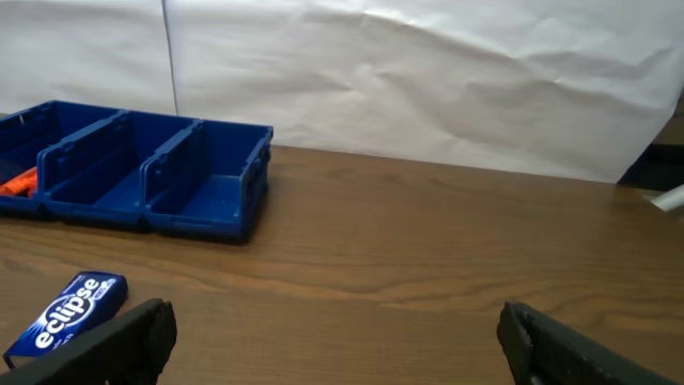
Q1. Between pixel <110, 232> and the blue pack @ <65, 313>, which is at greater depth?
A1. Pixel <110, 232> is farther.

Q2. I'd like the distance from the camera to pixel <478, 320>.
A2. That's 12.6 inches.

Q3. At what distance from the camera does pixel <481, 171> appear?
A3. Roughly 24.3 inches from the viewpoint.

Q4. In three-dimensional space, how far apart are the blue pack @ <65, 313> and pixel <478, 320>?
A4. Approximately 13.1 inches.

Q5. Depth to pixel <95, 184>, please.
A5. Maybe 15.8 inches.

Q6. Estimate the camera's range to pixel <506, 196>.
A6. Approximately 21.5 inches.

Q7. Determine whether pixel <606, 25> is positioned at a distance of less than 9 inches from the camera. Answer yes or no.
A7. No

